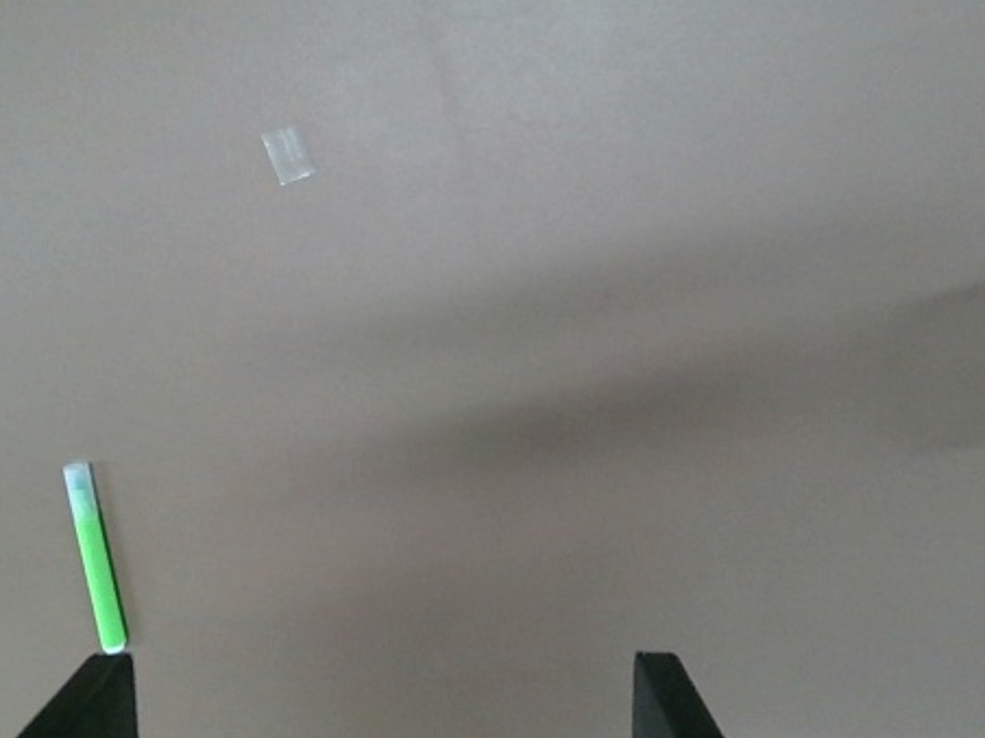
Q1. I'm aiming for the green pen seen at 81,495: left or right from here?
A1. left

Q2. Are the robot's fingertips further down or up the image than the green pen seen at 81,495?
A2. down

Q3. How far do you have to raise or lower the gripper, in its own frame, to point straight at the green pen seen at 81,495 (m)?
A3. 0.063 metres down

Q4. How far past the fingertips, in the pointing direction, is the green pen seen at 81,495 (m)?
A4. 0.373 metres

